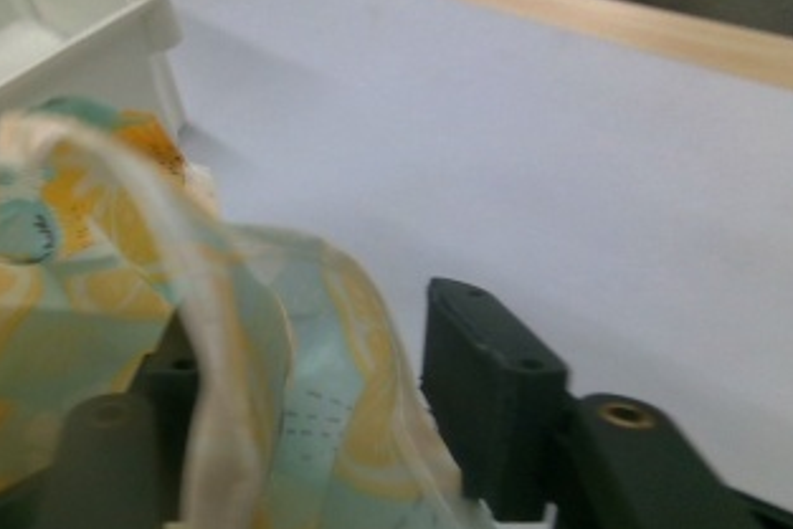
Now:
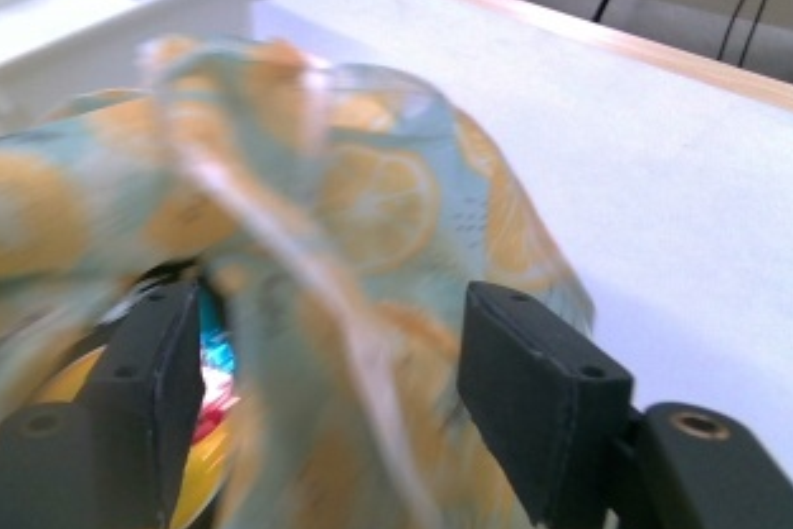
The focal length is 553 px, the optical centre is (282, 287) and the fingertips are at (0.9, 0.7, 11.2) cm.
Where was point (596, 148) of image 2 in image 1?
[637, 215]
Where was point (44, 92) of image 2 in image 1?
out of view
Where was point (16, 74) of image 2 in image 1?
out of view
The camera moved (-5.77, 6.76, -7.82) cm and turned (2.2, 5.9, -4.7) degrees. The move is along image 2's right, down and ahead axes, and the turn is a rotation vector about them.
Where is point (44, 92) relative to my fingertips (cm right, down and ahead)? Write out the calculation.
Same point in image 1: out of view, so can't triangulate
Depth ≈ 27.9 cm
Right of the camera ≈ -12.1 cm
Down from the camera ≈ -10.0 cm
From the fingertips = (right, down, depth) - fingertips = (-12.1, -10.0, 27.9) - (0.9, 0.7, 11.2) = (-13.0, -10.7, 16.7) cm
Is that point where the fingertips would close? no
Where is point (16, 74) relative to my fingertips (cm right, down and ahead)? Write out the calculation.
Same point in image 1: out of view, so can't triangulate
Depth ≈ 26.5 cm
Right of the camera ≈ -12.9 cm
Down from the camera ≈ -10.3 cm
From the fingertips = (right, down, depth) - fingertips = (-12.9, -10.3, 26.5) - (0.9, 0.7, 11.2) = (-13.8, -11.0, 15.3) cm
Is that point where the fingertips would close? no
